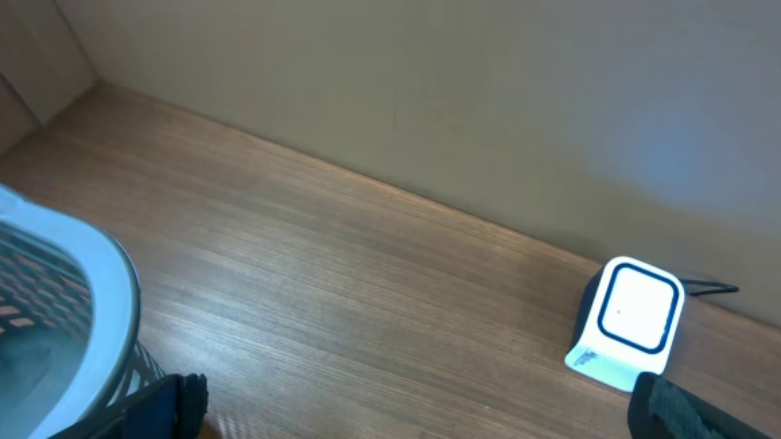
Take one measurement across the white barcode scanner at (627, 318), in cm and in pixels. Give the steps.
Real span ~ 13.8 cm
Opposite edges: (609, 384), (643, 263)
Span in pixels = sqrt((643 - 609)**2 + (384 - 263)**2) = 126 px
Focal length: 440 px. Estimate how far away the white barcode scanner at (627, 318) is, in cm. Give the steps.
Distance = focal length * real span / span in pixels = 440 * 13.8 / 126 = 48.2 cm
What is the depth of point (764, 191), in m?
0.420
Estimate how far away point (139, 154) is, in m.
0.599
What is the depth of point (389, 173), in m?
0.602
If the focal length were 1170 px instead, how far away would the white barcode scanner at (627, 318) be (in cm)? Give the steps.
Distance = focal length * real span / span in pixels = 1170 * 13.8 / 126 = 128.1 cm
